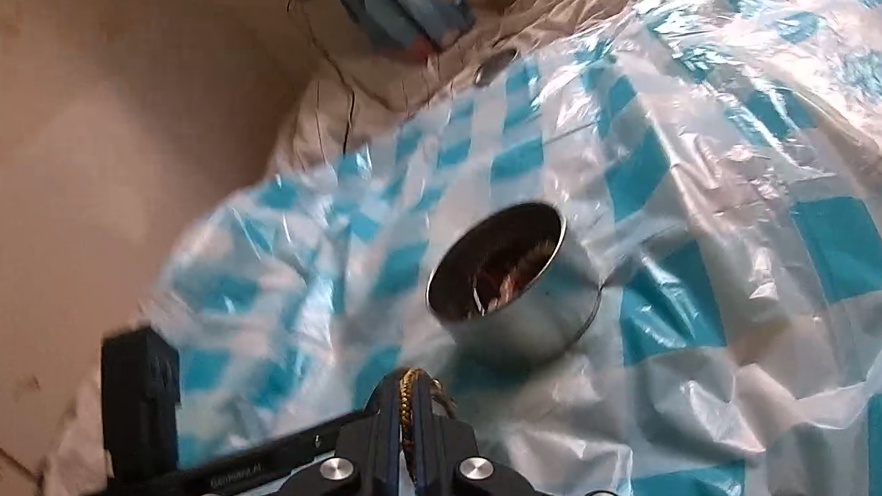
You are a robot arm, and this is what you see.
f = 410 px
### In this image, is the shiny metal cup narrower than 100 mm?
yep

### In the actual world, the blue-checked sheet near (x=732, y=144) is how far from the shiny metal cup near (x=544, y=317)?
157 mm

